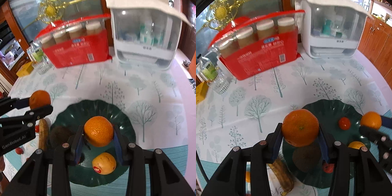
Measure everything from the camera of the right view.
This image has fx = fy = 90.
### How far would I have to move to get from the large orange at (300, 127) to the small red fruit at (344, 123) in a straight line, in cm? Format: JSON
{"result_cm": 17.1}

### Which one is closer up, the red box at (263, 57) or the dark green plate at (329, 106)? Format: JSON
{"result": "dark green plate"}

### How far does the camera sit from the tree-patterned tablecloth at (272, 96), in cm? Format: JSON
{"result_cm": 29.6}

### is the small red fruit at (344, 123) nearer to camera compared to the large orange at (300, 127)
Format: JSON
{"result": false}

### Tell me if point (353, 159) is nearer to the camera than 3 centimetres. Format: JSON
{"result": false}

